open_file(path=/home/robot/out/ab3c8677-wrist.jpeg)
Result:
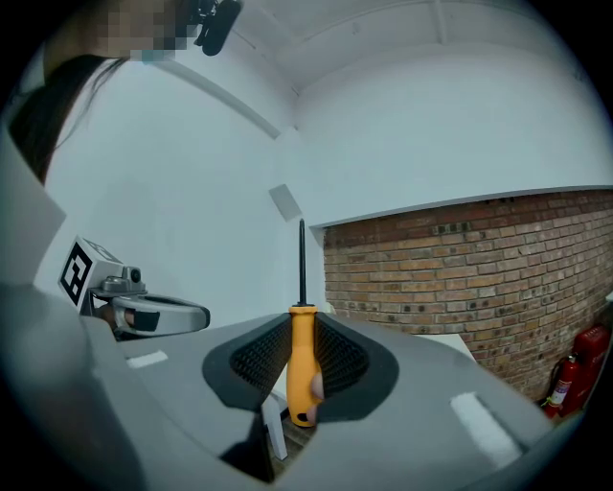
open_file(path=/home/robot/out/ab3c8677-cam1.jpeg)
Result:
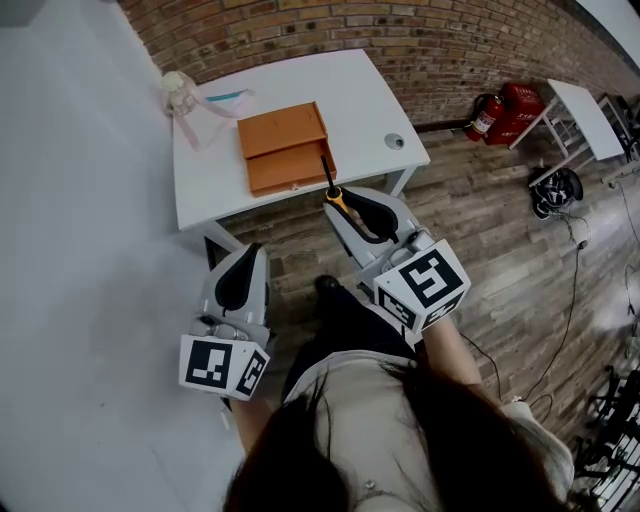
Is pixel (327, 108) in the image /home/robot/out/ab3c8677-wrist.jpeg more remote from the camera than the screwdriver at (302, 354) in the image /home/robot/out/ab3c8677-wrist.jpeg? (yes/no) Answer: Yes.
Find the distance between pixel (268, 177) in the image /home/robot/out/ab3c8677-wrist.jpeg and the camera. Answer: 88.3 cm.
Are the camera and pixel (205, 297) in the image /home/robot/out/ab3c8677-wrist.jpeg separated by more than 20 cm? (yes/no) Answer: Yes.
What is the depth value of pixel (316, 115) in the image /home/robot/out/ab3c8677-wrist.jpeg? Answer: 100.1 cm.
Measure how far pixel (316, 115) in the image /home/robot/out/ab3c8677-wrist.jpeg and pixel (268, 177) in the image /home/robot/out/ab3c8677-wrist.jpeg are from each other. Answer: 75.9 cm.
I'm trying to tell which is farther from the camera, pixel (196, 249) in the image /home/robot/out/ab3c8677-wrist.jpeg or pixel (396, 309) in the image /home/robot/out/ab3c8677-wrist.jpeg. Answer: Pixel (396, 309) in the image /home/robot/out/ab3c8677-wrist.jpeg.
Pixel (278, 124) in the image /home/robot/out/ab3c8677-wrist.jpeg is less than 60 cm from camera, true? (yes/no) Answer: No.
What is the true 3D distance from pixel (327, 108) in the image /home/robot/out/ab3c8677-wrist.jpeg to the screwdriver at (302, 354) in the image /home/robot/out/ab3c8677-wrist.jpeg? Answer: 150.3 cm.
